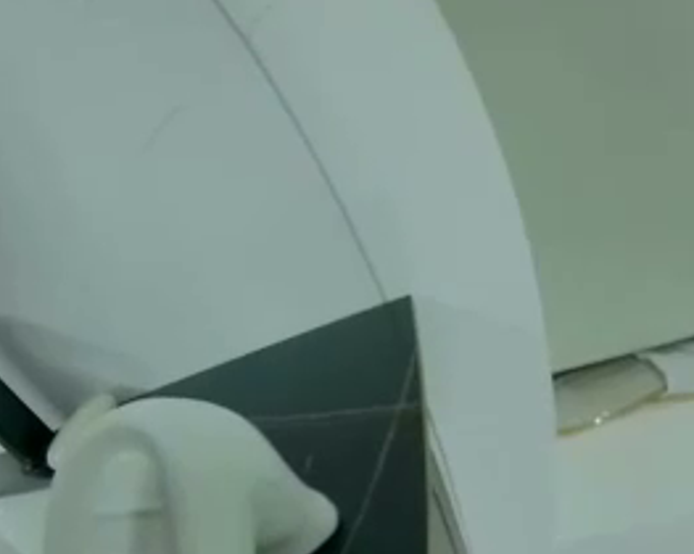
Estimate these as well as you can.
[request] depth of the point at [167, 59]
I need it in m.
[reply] 0.218 m.
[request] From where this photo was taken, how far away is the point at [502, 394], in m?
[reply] 0.299 m.
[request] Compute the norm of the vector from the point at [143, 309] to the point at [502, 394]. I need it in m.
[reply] 0.282 m.
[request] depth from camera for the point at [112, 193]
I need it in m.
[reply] 0.250 m.
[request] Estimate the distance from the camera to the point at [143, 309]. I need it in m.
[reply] 0.287 m.
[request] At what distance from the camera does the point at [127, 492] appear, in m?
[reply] 0.098 m.
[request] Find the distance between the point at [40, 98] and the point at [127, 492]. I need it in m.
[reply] 0.266 m.
